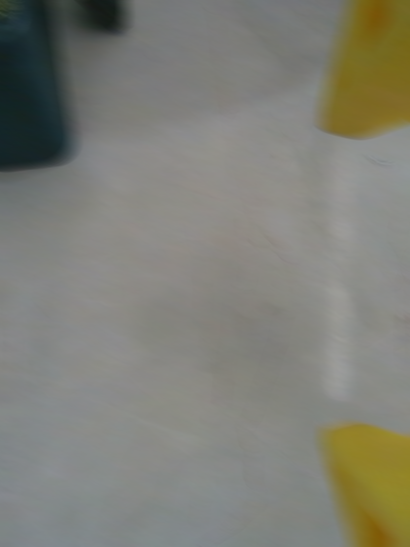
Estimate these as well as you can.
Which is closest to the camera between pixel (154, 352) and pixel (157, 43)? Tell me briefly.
Pixel (154, 352), I think.

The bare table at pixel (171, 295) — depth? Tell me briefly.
17.2 cm or so.

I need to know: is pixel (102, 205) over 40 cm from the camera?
No.

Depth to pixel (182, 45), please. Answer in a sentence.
That's 19.5 cm.

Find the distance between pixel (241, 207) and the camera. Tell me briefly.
18.4 cm, roughly.

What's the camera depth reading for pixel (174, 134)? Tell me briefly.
Close to 18.6 cm.

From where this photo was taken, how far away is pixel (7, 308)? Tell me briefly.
16.2 cm from the camera.

